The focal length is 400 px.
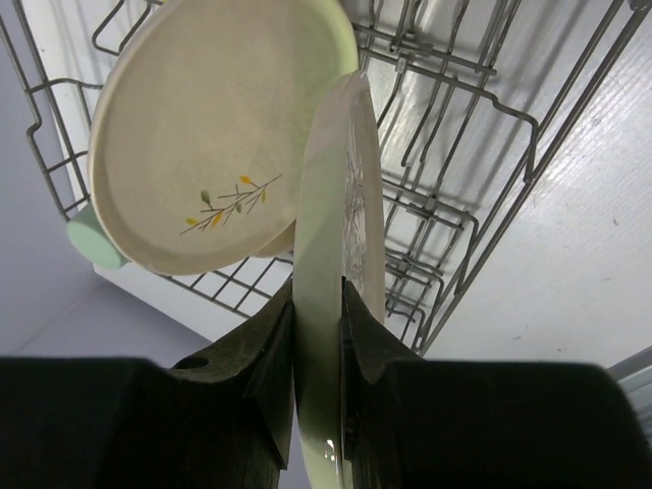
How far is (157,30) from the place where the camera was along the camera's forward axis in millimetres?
188

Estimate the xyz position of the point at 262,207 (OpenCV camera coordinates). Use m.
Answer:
(-0.056, -0.028, 0.316)

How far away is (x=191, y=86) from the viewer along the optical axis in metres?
0.215

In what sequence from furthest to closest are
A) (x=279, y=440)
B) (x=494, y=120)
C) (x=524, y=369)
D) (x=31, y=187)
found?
(x=31, y=187) → (x=494, y=120) → (x=279, y=440) → (x=524, y=369)

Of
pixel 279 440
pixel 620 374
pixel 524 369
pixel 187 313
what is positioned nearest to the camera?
pixel 524 369

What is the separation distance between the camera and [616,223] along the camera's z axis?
0.989ft

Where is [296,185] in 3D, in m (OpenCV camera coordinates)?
(-0.031, -0.047, 0.334)

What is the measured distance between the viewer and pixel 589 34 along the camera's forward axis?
0.238 metres

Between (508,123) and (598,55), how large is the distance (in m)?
0.065

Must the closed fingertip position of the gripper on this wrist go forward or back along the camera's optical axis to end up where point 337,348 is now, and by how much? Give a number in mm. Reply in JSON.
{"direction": "back", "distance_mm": 44}

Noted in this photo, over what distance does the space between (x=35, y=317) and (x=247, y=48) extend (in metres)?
0.700

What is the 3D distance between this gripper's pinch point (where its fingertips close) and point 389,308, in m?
0.327

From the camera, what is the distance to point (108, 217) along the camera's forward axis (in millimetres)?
213

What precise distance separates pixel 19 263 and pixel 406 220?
58.5 centimetres

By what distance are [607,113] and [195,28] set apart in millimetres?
258

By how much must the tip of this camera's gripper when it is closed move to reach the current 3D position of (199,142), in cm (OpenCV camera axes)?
(-7.5, -7.8, 8.9)

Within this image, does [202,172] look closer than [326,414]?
No

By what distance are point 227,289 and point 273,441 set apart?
53.5 cm

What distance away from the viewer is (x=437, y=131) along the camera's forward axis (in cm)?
31.4

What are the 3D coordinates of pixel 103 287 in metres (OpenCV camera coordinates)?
(-0.453, 0.089, 0.780)

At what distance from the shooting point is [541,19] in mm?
243

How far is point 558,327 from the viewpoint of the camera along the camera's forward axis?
38.6cm

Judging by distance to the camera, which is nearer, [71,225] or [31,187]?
[71,225]

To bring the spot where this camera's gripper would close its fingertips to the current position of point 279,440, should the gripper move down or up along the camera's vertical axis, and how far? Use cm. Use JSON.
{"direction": "down", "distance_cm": 2.5}

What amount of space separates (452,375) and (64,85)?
56.1 cm

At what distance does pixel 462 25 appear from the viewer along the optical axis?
0.860 ft

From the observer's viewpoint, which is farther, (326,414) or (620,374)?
(620,374)
